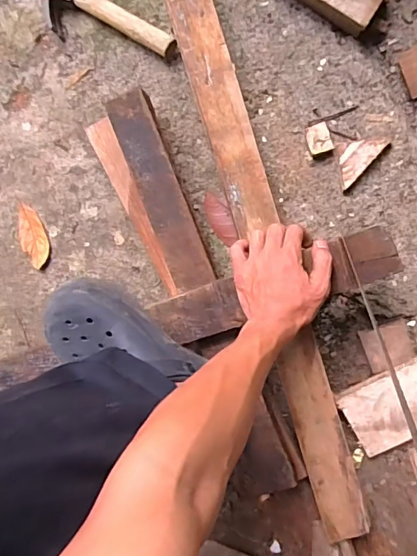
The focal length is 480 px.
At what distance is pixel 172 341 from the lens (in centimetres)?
58.0

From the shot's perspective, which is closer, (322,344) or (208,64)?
(208,64)

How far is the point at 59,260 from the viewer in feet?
2.447

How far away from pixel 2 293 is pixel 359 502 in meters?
0.605

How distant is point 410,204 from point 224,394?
41.6 centimetres

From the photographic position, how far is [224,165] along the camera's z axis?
23.65 inches

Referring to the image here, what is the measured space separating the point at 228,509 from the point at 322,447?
22.3 centimetres

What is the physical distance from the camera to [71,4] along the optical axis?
2.330 feet

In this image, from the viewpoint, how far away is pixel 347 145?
24.73 inches

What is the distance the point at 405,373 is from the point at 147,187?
0.418 meters

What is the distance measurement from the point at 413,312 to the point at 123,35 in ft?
1.898

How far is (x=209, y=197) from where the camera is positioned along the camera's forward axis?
0.689 meters

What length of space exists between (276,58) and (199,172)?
0.627 feet

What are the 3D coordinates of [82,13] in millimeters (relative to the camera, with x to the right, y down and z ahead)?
(-188, -395, 715)

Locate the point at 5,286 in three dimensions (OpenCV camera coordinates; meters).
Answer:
(-0.322, 0.013, 0.774)

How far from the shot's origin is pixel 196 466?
0.311 meters

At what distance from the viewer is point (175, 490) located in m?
0.289

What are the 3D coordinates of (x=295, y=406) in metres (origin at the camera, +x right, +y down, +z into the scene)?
(0.111, 0.163, 0.601)

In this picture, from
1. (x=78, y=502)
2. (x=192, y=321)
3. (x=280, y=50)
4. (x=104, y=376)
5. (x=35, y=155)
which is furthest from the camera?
(x=35, y=155)

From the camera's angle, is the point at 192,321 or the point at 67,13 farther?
the point at 67,13

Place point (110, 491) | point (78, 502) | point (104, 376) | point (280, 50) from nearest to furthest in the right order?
point (110, 491) < point (78, 502) < point (104, 376) < point (280, 50)

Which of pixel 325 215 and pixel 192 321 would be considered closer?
pixel 192 321

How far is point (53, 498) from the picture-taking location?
0.320 m
